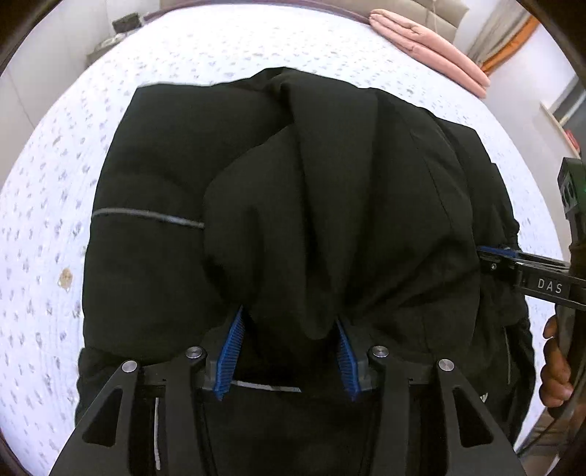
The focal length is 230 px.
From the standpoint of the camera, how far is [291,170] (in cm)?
10.8

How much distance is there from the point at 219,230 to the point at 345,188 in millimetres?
66

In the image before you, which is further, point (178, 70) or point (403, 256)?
point (178, 70)

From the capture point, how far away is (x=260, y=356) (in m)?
0.12

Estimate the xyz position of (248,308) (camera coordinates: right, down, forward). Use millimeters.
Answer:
(-21, 30, 111)

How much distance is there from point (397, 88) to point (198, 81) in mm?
378

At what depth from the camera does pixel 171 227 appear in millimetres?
118

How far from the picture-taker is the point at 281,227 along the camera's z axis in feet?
0.34

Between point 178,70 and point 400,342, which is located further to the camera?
point 178,70

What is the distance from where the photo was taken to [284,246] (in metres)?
0.10

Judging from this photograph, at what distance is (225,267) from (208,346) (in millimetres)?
43

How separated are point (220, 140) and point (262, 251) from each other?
0.08 meters

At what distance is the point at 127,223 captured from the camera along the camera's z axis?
0.11 metres

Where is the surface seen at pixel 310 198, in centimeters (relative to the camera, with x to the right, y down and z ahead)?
(1.0, -2.4, 10.5)

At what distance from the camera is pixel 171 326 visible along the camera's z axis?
0.11m

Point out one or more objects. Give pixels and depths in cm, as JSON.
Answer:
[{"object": "large black jacket", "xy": [293, 204], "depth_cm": 10.6}]

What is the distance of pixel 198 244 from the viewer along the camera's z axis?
0.399 feet
